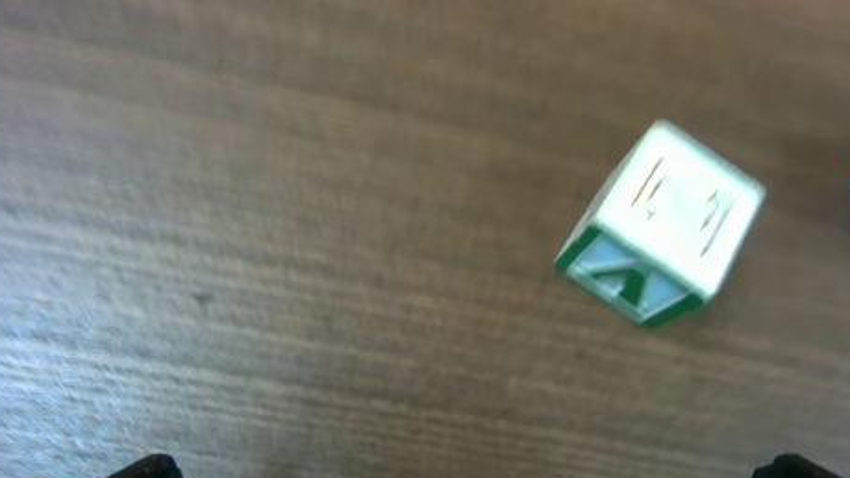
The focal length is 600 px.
<question>Moving the green-edged cube at pixel <652, 245> away from the photo's centre by pushing: which side is the pusher on, left or right?</question>
<answer>left</answer>
<question>To blur out the green-edged cube at pixel <652, 245> for privacy, which half of the image should I blur, left or right?</question>
<answer>right</answer>
